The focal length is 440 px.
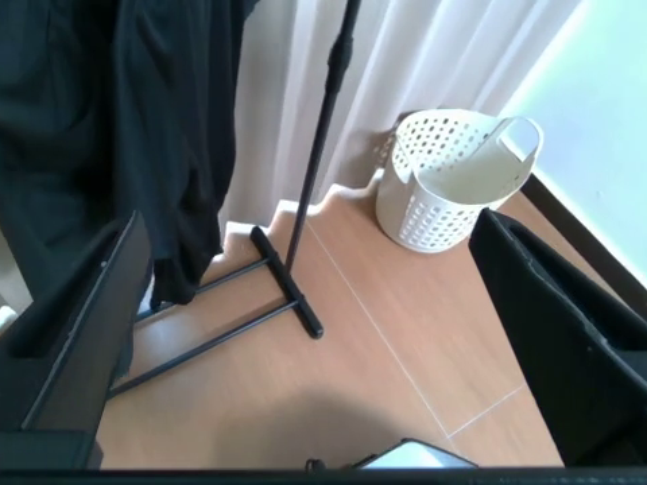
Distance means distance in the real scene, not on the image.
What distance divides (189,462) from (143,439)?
0.426 feet

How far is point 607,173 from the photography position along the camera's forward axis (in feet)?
4.759

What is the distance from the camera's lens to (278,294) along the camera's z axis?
52.26 inches

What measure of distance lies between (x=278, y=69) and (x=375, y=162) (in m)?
0.637

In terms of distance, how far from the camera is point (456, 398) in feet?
4.167

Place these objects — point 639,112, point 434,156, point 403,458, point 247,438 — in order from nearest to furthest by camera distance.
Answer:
point 403,458 → point 247,438 → point 639,112 → point 434,156

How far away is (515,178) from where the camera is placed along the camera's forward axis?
1.367 m

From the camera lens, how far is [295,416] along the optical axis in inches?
45.34

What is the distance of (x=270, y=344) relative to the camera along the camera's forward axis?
1.242 metres

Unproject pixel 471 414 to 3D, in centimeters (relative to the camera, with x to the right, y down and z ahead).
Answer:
(40.3, 47.5, 125.3)

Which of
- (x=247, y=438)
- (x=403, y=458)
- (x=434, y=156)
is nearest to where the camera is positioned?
(x=403, y=458)

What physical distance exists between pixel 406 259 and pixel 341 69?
894mm

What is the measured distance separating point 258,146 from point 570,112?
3.391ft

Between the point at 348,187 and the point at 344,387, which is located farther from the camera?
the point at 348,187

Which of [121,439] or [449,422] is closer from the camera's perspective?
[121,439]

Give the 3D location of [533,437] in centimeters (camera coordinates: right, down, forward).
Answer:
(57.0, 53.4, 125.6)

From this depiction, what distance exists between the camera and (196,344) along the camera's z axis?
1203mm

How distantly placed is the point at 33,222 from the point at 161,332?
892mm

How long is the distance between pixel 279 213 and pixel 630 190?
1.074 metres

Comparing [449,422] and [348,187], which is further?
[348,187]

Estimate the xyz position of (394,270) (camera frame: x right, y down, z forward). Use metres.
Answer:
(0.224, 0.089, 1.451)

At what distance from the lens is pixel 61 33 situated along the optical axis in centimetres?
35.4

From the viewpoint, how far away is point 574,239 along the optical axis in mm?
1616
